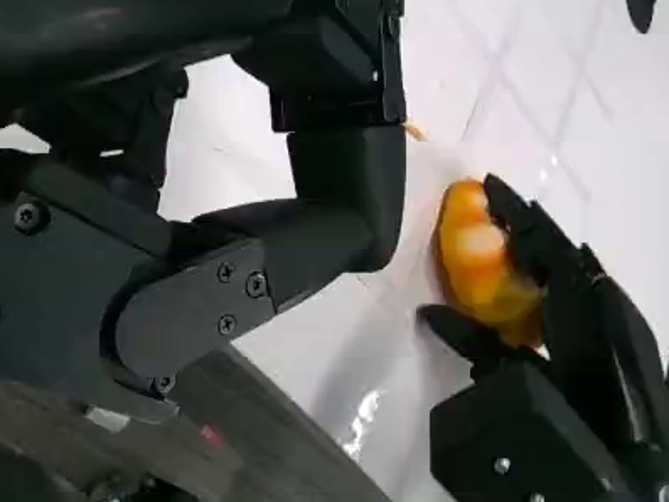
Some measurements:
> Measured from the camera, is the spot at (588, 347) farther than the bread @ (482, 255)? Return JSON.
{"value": false}
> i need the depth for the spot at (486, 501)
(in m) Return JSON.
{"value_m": 0.240}
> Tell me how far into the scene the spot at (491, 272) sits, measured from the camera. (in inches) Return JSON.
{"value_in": 14.5}
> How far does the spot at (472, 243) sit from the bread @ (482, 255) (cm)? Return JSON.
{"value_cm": 0.8}
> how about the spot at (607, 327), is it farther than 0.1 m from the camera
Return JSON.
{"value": true}
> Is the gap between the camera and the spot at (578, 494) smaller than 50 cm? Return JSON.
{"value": true}
